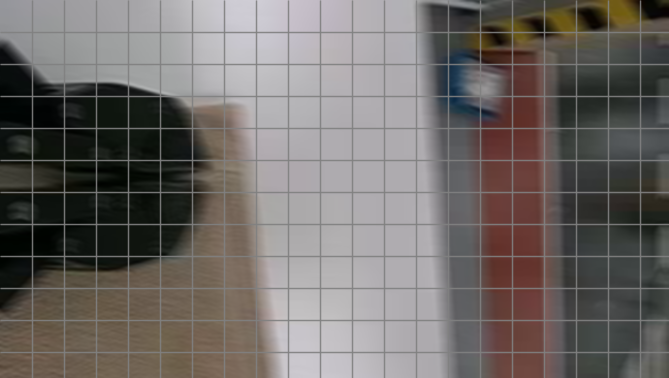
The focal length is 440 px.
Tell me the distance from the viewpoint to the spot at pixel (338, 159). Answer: About 306 mm.
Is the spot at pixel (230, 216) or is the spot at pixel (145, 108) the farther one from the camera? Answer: The spot at pixel (230, 216).
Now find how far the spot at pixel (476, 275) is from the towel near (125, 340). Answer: About 2068 mm.
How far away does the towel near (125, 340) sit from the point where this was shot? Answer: About 197 mm.
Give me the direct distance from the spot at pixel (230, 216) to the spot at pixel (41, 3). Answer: About 128 mm.
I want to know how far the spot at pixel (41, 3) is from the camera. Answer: About 183 mm.
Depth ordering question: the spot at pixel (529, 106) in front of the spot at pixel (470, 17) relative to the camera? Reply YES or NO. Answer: NO.
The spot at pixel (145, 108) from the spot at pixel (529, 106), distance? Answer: About 2558 mm.
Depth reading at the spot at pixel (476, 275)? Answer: About 2085 mm.
